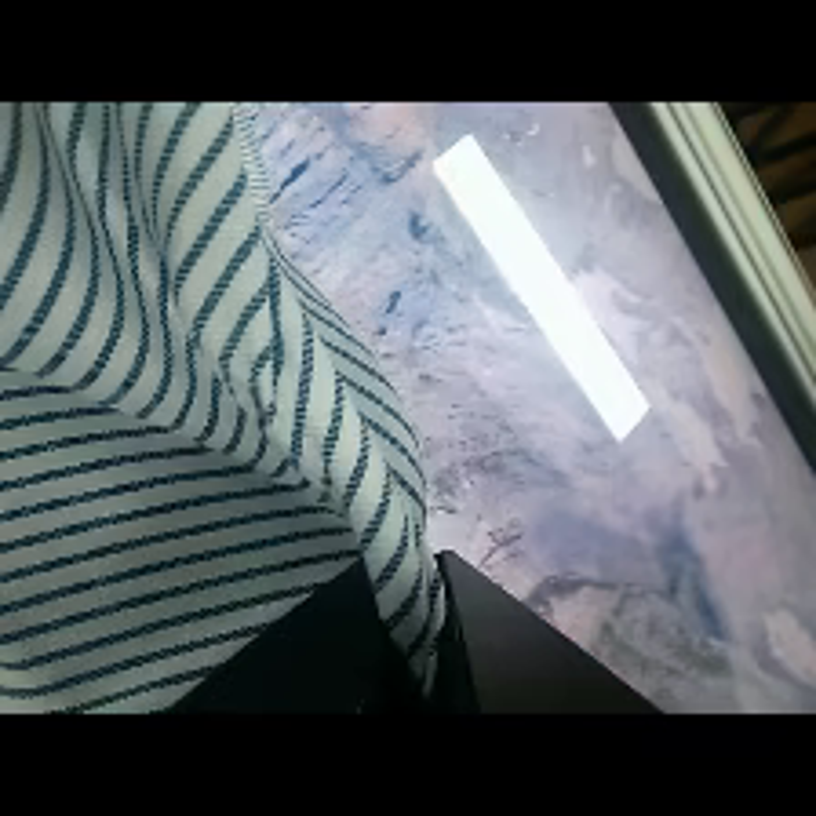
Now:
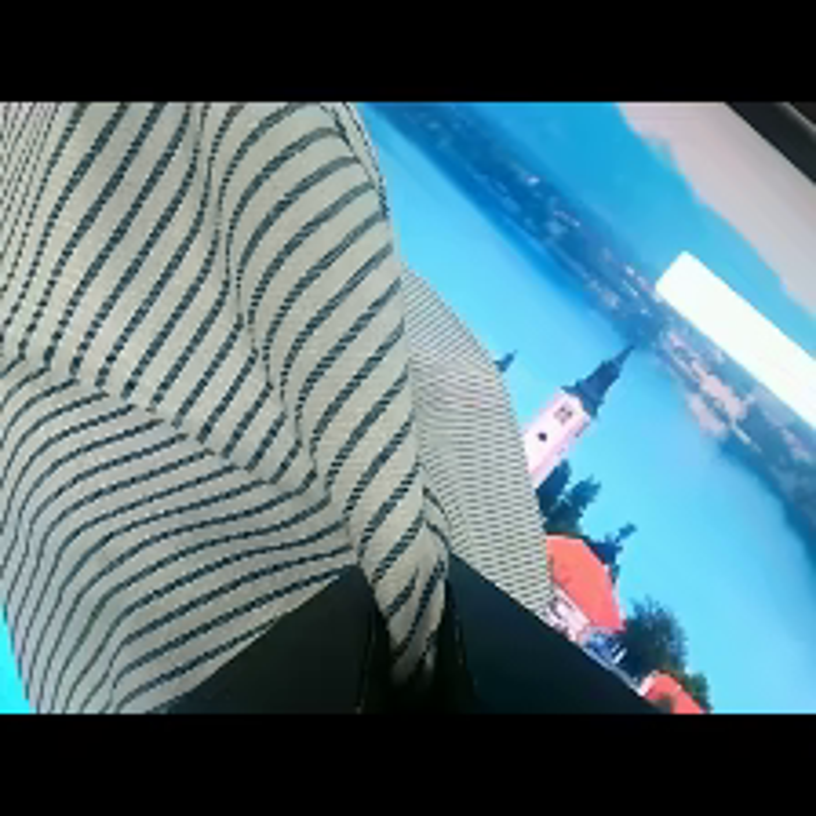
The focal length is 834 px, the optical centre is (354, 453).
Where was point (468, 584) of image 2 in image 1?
on the gripper
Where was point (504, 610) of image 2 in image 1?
on the gripper
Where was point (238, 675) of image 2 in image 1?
on the gripper
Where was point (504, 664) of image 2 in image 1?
on the gripper
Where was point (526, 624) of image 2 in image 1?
on the gripper
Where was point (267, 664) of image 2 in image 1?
on the gripper
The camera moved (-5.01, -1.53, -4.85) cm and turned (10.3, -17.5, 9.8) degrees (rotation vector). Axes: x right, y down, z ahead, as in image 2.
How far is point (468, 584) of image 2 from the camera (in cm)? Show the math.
Same point in image 1: it moves with the camera, so can't triangulate
Depth by eye ≈ 15.5 cm
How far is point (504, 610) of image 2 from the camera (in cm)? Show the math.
Same point in image 1: it moves with the camera, so can't triangulate
Depth by eye ≈ 13.8 cm
